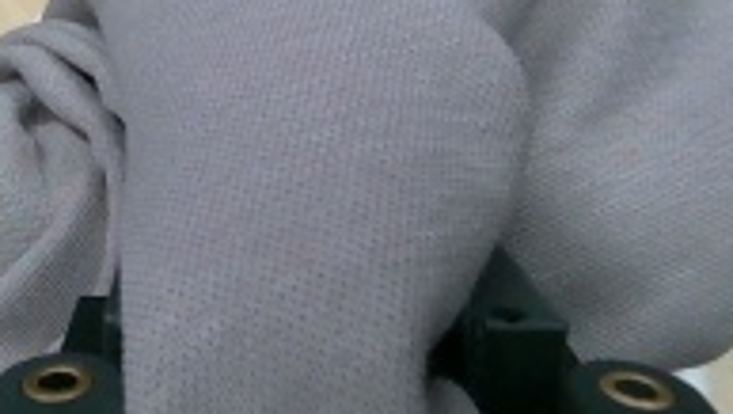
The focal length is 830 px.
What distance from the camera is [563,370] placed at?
0.077m

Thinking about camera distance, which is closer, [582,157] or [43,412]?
[43,412]

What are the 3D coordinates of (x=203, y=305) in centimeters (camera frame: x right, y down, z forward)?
(-1.4, 0.8, 6.9)

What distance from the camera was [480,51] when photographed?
0.263ft

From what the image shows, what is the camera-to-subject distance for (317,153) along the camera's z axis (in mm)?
75

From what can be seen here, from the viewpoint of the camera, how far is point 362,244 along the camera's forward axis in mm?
72

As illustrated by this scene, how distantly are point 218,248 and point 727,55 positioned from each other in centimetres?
7.4

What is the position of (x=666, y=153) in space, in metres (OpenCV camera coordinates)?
(0.035, -0.006, 0.107)

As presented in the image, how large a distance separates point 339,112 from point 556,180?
0.039 meters

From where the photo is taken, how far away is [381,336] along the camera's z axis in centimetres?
7.1

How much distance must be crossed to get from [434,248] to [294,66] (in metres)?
0.022

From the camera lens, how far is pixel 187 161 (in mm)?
76

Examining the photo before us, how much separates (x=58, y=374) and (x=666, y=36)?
0.275 feet

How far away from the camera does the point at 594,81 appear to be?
106 mm

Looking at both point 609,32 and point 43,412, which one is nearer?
point 43,412

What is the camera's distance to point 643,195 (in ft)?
0.345

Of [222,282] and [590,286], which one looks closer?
[222,282]

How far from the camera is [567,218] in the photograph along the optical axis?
105 millimetres

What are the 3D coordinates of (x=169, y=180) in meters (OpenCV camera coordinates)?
(-0.019, -0.002, 0.076)

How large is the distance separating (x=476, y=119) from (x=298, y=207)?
0.019 metres
